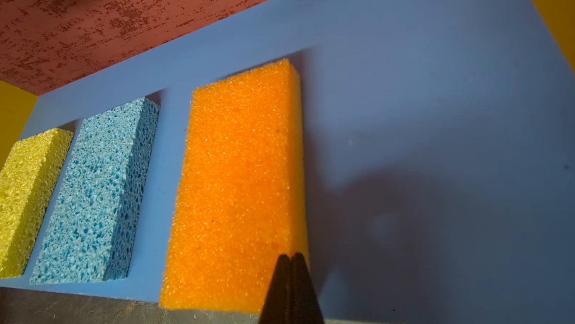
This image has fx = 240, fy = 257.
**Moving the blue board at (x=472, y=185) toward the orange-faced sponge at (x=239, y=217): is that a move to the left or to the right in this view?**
left

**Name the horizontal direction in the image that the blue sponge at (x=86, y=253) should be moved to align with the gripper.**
right

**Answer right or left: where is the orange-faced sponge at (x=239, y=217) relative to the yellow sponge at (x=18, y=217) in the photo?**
right

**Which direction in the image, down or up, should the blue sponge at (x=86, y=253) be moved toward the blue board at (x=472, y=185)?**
up

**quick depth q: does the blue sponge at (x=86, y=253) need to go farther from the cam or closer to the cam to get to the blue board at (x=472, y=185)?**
closer

